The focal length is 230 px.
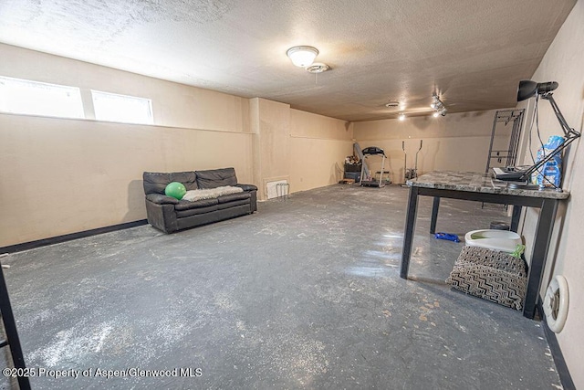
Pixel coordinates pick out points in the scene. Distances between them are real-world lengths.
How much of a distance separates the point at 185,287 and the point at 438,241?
3.07 metres

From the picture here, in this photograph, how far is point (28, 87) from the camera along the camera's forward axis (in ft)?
9.55

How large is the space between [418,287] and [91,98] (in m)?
4.73

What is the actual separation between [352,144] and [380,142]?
110 cm

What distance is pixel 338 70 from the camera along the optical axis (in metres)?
3.55

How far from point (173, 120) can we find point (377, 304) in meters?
4.37

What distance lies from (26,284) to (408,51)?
4.70 m

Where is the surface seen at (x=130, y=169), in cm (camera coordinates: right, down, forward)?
(-260, -41, 374)

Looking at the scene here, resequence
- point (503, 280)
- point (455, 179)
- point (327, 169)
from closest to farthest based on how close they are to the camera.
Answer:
point (503, 280) < point (455, 179) < point (327, 169)

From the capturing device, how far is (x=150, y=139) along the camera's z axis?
3.92 m

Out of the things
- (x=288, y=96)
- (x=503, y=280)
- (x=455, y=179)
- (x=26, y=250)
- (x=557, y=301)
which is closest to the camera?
(x=557, y=301)

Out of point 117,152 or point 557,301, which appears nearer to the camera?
point 557,301

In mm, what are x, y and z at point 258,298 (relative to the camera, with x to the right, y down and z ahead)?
(-273, 845, 1906)

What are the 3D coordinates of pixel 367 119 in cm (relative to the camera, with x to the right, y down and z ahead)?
(282, -283, 870)

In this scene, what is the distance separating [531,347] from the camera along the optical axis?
1.40 metres

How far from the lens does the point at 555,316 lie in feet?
4.53

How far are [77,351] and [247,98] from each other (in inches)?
202

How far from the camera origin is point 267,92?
4.88 meters

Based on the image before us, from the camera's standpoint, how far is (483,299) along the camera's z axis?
1.87 metres

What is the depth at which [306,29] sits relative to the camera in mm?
2357

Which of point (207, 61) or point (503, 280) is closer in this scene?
point (503, 280)

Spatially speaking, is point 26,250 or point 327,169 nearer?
point 26,250

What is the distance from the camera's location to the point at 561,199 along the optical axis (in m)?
1.54
